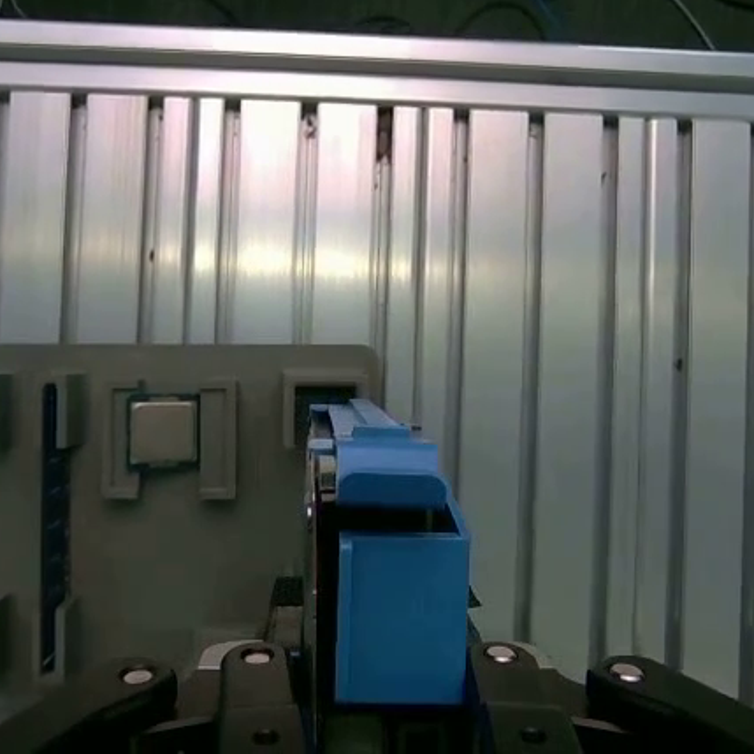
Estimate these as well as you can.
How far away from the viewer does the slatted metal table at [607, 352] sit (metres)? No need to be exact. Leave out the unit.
0.37
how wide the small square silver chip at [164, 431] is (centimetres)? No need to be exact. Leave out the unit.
3
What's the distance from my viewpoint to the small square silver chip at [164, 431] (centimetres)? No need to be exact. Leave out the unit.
34
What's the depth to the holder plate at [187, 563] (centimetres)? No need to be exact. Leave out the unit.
35
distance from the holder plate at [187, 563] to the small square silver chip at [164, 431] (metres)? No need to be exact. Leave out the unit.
0.07
